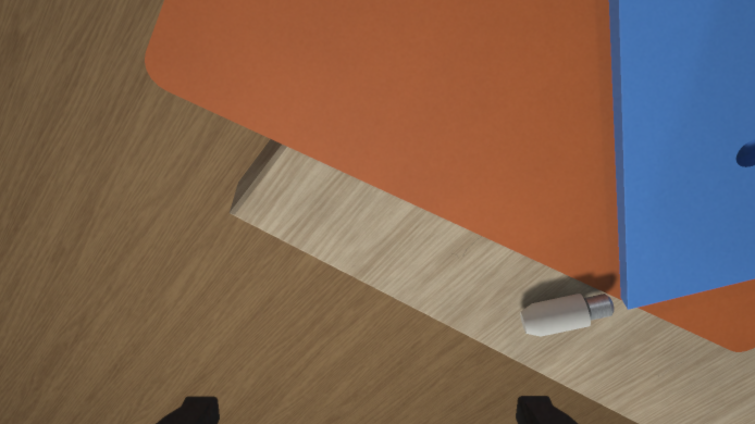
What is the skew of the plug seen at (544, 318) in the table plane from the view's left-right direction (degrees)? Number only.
14
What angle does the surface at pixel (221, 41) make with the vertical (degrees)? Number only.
90
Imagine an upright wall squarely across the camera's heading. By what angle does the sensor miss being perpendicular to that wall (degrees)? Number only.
37
